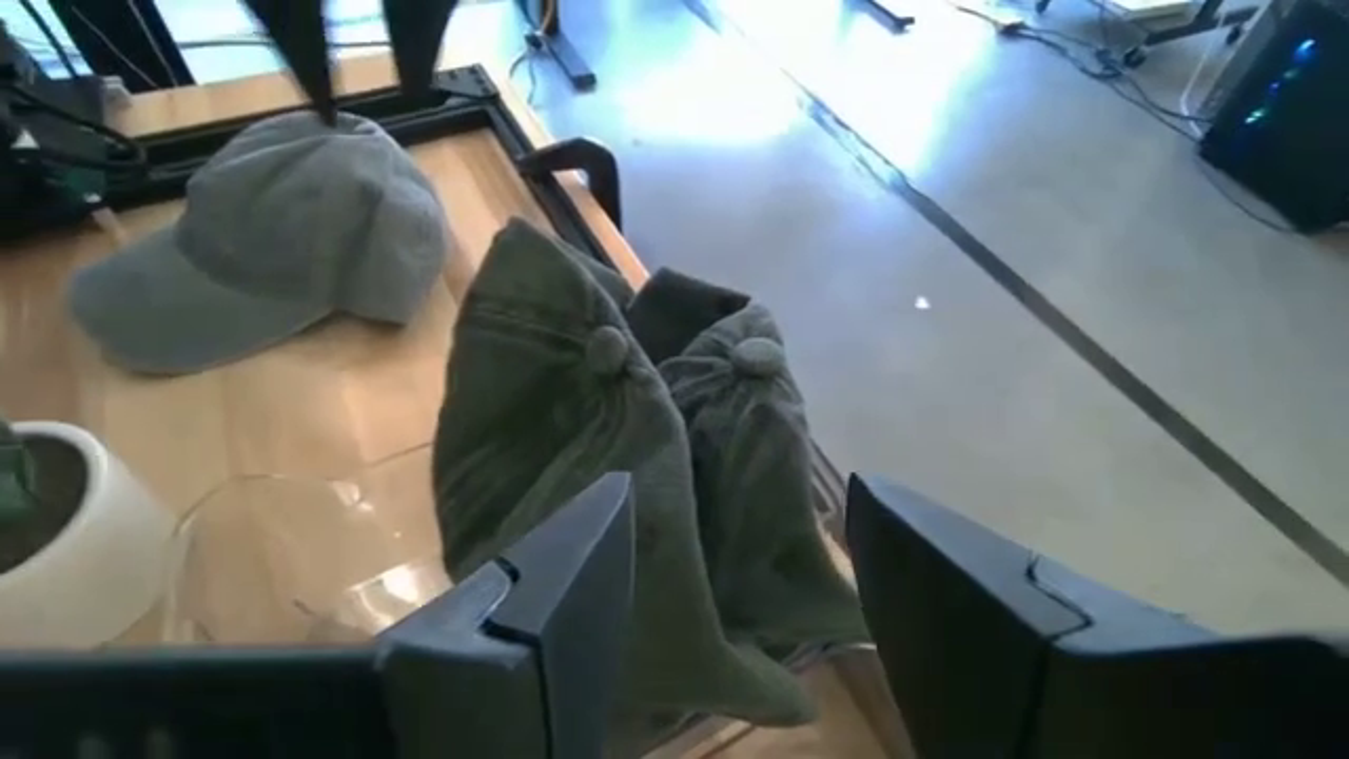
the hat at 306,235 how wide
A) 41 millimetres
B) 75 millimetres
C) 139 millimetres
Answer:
C
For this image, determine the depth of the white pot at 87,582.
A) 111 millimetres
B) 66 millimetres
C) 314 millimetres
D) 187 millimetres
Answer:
C
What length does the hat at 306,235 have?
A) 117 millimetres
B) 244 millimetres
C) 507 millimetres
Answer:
B
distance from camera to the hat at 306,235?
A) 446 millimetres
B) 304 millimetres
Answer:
A
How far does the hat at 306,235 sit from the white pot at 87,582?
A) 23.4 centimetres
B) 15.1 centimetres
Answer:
A
